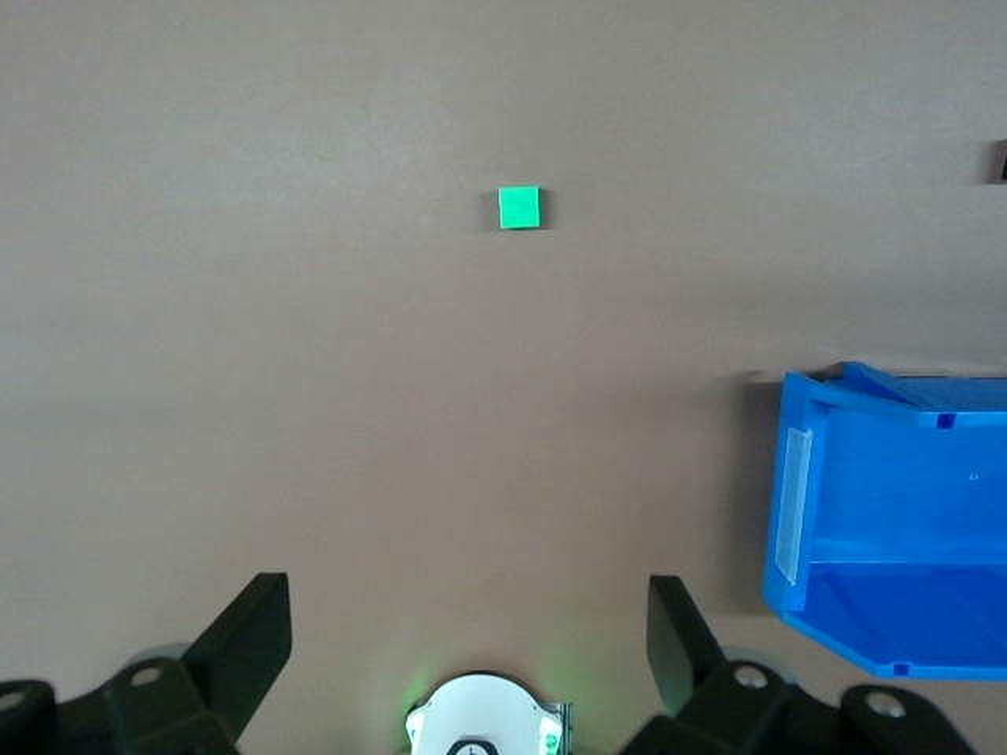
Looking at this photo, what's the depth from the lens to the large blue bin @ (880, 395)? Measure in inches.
20.4 in
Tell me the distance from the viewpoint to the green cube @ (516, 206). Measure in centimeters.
54.9 cm
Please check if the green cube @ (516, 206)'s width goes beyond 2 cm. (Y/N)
Y
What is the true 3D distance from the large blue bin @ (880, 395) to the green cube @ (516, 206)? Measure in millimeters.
355 mm
